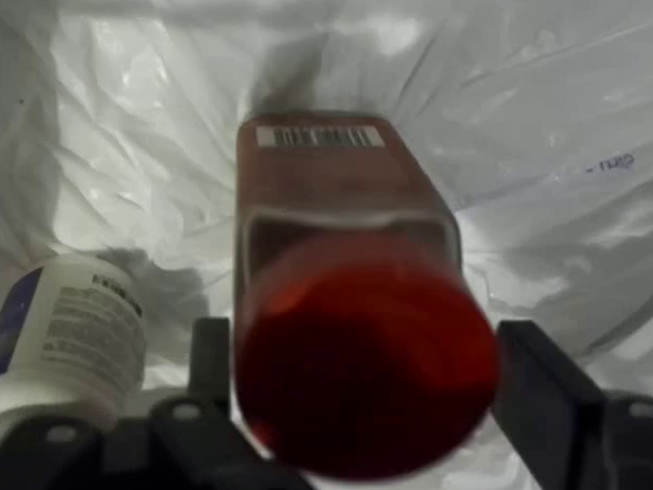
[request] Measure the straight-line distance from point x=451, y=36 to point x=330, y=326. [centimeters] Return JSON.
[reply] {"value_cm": 11.0}
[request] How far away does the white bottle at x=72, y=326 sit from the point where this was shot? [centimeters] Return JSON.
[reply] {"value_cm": 20.4}
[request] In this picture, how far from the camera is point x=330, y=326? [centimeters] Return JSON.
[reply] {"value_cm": 12.5}
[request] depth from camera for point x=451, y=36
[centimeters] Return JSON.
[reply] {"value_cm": 20.8}
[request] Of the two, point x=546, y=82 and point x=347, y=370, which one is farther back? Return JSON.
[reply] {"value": "point x=546, y=82"}
